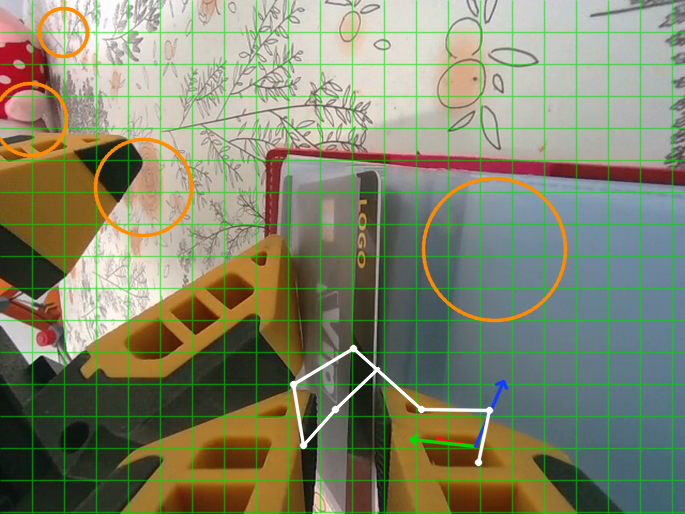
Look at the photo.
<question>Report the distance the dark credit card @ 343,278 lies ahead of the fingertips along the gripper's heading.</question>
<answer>27 mm in the pointing direction.</answer>
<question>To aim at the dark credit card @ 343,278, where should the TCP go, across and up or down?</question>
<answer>Just 1 mm left and 18 mm up.</answer>
